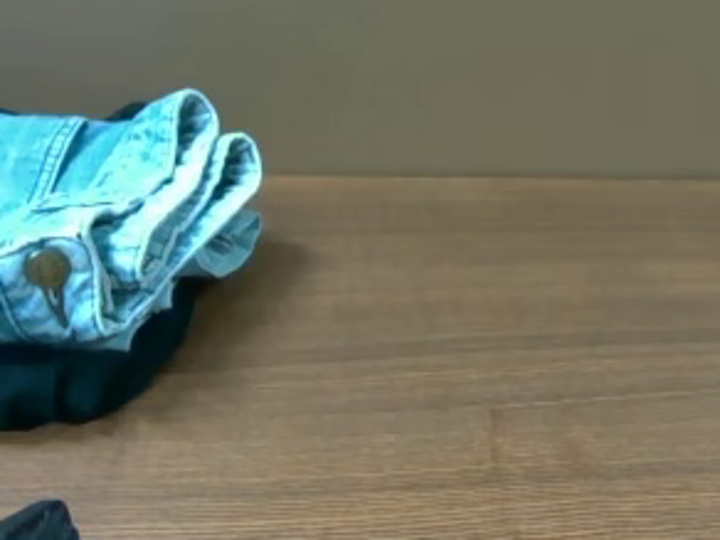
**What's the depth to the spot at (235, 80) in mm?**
About 589 mm from the camera.

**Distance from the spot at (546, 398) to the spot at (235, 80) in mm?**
Around 333 mm, point to point.

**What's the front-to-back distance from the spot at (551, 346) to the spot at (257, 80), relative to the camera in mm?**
My estimate is 158 mm.

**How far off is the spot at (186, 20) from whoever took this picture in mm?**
Depth: 567 mm.

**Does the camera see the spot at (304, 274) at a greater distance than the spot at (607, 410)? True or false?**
true

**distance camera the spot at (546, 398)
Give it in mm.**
Maybe 393 mm.

